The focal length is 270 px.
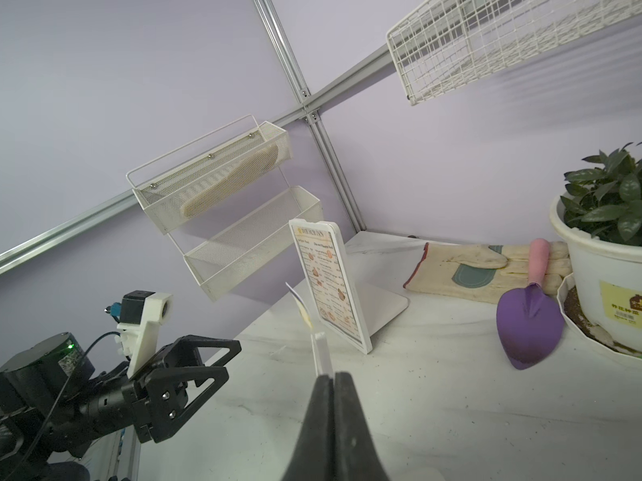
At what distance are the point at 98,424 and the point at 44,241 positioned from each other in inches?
16.44

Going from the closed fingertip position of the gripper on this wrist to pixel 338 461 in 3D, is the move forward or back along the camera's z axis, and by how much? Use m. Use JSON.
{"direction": "back", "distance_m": 0.033}

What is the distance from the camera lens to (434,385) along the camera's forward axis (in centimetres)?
36.1

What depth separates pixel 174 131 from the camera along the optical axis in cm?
64.0

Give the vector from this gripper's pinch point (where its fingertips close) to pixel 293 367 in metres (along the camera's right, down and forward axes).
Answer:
(-0.056, 0.175, 0.422)

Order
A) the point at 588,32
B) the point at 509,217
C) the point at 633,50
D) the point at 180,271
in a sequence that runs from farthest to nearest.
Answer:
the point at 180,271
the point at 509,217
the point at 633,50
the point at 588,32

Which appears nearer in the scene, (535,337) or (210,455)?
(535,337)

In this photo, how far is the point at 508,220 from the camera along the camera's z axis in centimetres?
48.9

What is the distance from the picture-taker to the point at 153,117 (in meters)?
0.619

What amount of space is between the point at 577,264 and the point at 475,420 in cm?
20.2

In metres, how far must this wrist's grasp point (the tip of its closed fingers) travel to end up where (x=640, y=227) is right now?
0.303

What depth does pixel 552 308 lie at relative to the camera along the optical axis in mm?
341

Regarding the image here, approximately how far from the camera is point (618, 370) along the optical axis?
0.277 meters

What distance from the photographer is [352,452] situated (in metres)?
0.062

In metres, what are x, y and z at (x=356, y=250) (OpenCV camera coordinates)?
(0.103, 0.026, 0.783)

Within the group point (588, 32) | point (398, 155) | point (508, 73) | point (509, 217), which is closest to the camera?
point (588, 32)

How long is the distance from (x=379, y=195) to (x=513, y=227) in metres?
0.344

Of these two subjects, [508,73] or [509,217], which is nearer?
[508,73]

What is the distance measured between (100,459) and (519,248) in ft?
2.910

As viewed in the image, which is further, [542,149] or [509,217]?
[509,217]

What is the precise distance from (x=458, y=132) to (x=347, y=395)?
522mm

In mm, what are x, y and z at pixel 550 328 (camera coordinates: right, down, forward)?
(288, 103, 329)

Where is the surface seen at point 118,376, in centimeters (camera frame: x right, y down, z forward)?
(-23.5, 14.7, 32.6)

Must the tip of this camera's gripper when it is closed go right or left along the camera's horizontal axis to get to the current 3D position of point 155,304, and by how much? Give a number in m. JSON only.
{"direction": "left", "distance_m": 0.201}

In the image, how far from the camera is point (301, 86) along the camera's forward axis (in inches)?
29.75

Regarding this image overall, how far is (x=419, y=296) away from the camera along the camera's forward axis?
19.95 inches

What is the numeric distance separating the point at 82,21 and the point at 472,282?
0.884 metres
